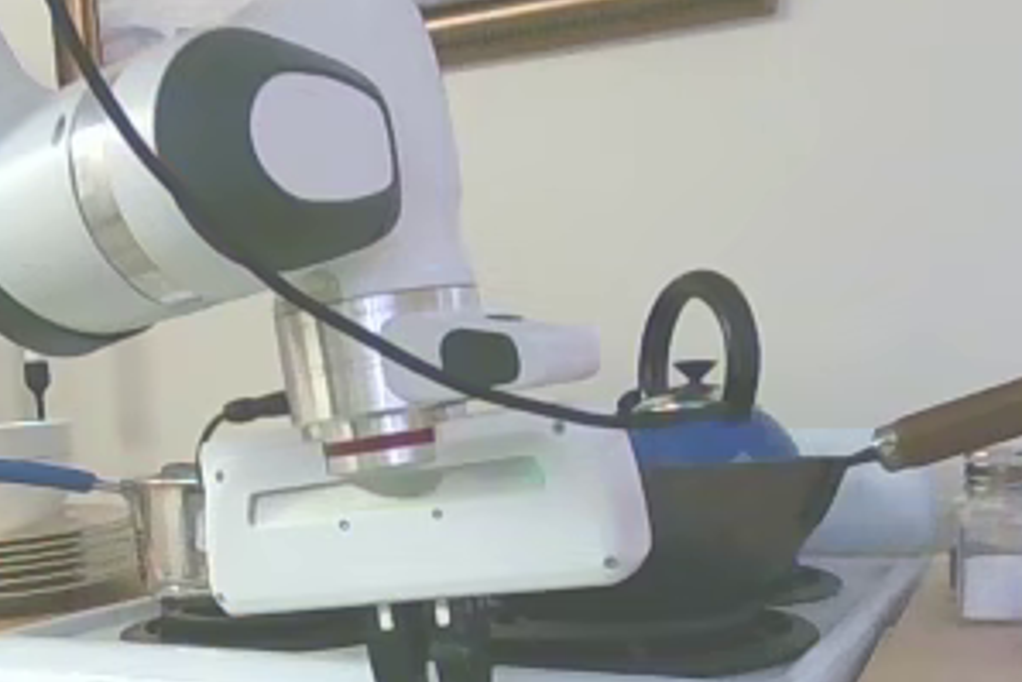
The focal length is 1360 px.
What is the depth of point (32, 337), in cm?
54.5
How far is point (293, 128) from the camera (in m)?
0.47
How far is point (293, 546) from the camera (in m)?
0.59
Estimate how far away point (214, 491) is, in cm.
60.8
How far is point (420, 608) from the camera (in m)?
0.57
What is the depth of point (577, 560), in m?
0.53
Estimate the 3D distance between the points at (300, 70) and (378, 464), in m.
0.17
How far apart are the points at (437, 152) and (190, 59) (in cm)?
12.3
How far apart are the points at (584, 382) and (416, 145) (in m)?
0.11
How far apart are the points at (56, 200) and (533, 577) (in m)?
0.23
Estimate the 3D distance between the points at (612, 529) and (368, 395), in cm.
10.9
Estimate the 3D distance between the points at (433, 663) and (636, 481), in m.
0.11
